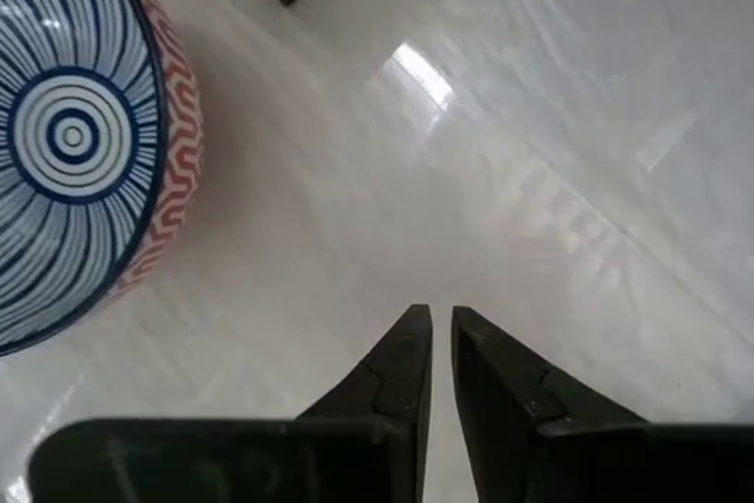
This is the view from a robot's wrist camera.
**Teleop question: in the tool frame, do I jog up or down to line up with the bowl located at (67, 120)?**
up

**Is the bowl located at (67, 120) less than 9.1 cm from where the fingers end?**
no

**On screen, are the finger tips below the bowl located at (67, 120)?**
yes

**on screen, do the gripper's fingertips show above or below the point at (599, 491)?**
above

